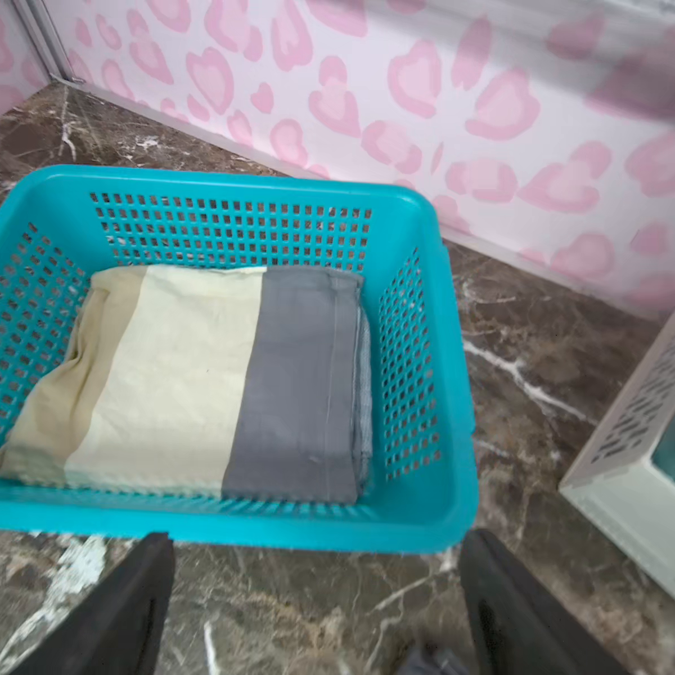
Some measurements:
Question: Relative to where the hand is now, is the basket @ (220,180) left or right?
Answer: left

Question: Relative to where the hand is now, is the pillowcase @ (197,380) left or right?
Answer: left

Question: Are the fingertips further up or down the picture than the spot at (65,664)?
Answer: up

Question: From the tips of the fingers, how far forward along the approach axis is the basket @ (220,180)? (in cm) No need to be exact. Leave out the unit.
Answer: 29

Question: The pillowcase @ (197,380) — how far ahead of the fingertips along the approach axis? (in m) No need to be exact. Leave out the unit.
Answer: 0.22

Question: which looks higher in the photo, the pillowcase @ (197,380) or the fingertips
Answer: the pillowcase @ (197,380)

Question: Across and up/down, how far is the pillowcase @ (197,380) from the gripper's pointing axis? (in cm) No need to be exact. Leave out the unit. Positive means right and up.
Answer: (-10, -9)

